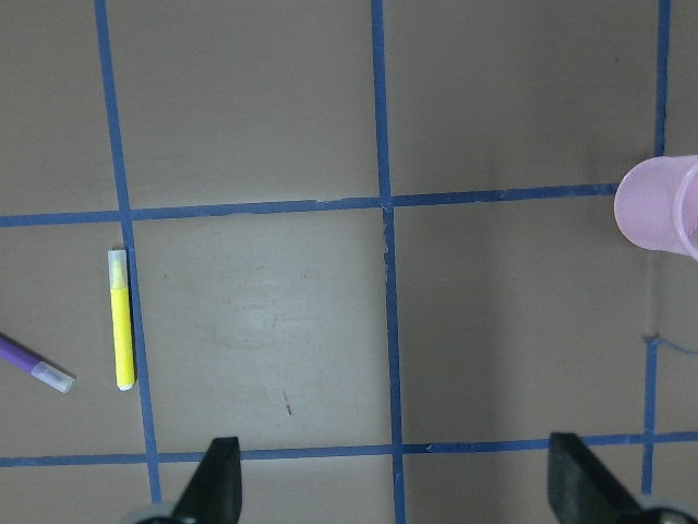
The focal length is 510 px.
Question: How should the TCP move, along its own three axes, to reach the cup?
Answer: right: 21.6 cm / up: 7.5 cm / forward: 23.0 cm

